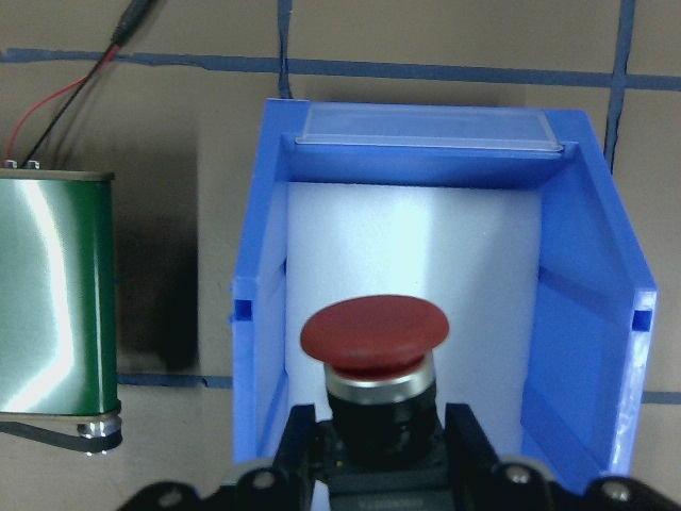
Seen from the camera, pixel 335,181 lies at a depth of 33.4 cm.
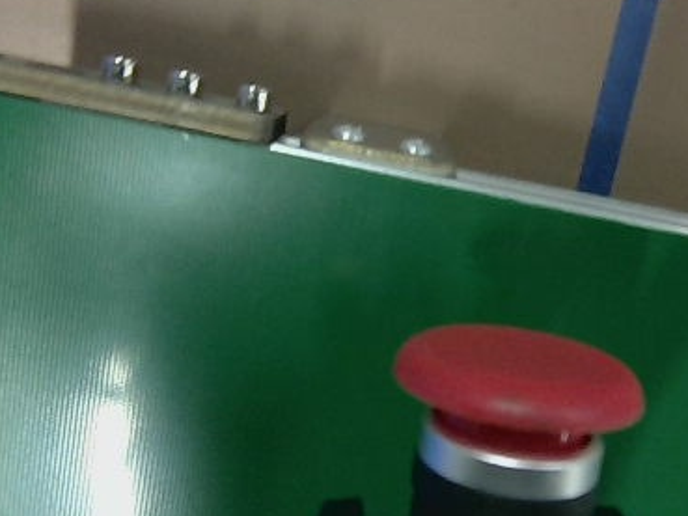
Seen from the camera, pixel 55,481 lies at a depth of 20.4 cm.
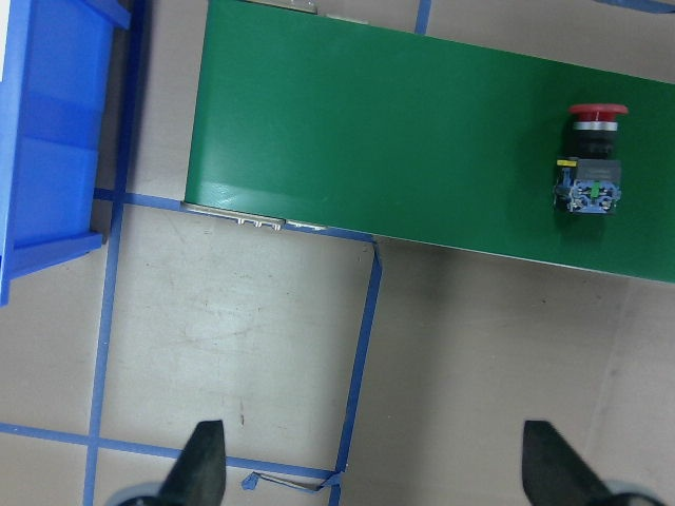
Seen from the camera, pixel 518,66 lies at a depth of 36.3 cm.
